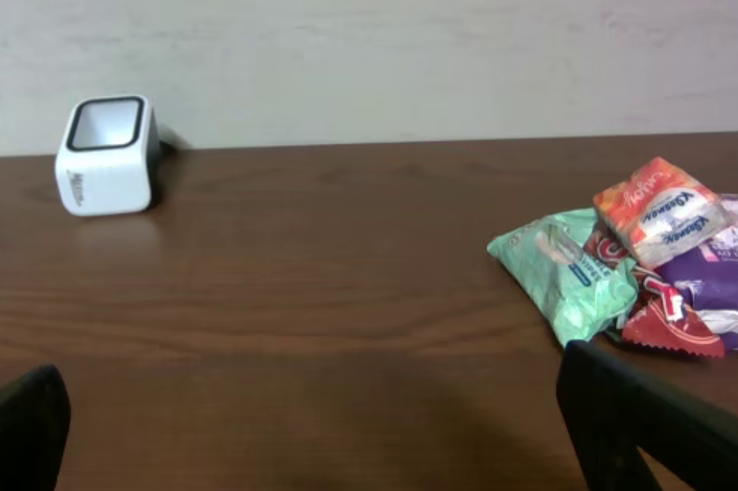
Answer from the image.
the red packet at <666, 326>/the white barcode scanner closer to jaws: The red packet
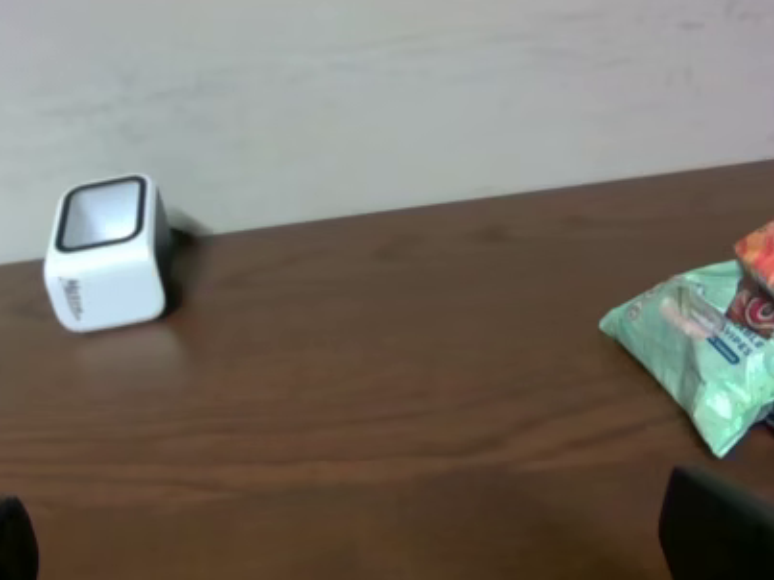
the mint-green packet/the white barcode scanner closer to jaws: The mint-green packet
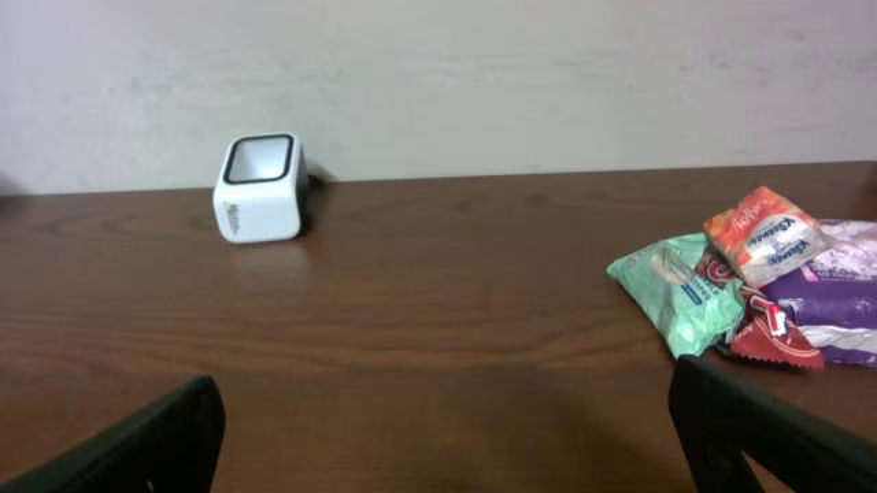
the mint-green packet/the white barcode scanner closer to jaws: The mint-green packet
